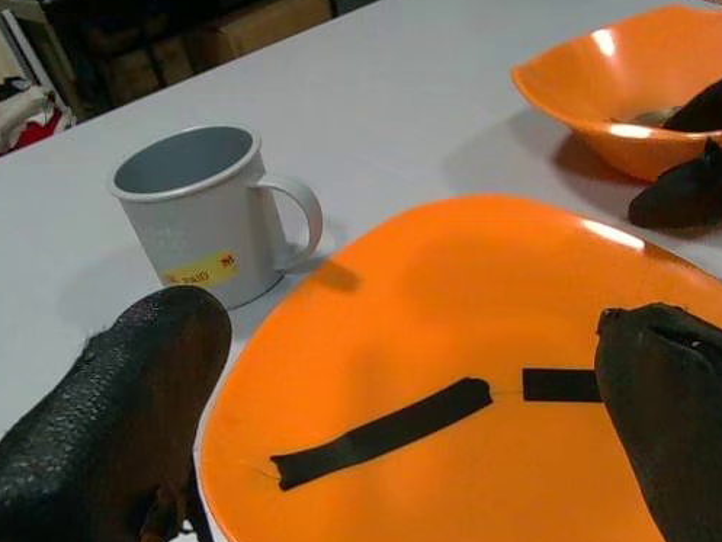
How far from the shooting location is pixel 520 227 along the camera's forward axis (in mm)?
312

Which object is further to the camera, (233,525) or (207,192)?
(207,192)

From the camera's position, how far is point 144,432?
0.069 metres

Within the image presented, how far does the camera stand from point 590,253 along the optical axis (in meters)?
0.289

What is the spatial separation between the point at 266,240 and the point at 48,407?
24.7 centimetres

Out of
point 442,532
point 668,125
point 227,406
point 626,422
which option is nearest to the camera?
point 626,422

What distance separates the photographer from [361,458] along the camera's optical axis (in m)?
0.224

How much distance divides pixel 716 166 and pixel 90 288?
336 mm

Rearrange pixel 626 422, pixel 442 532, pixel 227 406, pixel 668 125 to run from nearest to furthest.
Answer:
pixel 626 422 < pixel 442 532 < pixel 227 406 < pixel 668 125

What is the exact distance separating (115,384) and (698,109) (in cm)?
30.8

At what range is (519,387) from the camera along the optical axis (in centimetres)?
23.7

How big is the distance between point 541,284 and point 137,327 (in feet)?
0.774

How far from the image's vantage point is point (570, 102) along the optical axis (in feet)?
1.223

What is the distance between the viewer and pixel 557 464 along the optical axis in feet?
0.680

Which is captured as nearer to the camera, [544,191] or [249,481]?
[249,481]

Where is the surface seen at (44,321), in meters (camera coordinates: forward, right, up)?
(0.345, -0.184, -0.030)

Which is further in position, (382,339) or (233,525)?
(382,339)

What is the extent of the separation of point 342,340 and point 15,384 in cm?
17.4

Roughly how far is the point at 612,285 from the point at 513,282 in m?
0.044

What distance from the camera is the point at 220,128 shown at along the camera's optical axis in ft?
1.068

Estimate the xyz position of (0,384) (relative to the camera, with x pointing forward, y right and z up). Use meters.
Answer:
(0.309, -0.187, -0.059)

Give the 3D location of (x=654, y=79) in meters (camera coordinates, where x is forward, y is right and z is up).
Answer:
(0.392, 0.194, 0.127)

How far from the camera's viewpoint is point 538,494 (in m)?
0.200
